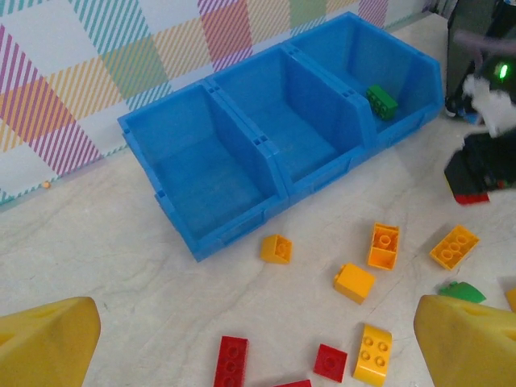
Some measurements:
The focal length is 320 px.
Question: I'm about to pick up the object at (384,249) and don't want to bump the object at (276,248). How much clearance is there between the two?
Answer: approx. 10.1 cm

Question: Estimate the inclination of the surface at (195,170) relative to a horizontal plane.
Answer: approx. 1 deg

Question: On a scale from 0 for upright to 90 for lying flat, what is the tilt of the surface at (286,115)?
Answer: approx. 90 deg

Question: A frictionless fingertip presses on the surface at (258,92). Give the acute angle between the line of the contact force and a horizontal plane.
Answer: approx. 3 deg

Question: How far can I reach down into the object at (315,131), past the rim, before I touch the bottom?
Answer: approx. 10.7 cm

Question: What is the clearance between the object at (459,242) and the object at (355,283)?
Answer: approx. 9.0 cm

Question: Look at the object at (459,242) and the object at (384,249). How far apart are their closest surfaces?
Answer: approx. 4.6 cm

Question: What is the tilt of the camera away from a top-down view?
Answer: approx. 34 deg

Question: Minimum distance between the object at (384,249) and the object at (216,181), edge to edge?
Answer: approx. 11.8 cm

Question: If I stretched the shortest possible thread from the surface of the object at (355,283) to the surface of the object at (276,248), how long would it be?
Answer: approx. 6.6 cm

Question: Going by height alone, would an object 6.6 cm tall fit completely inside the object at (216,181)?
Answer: yes

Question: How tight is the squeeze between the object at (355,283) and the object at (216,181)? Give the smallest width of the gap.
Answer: approx. 11.0 cm

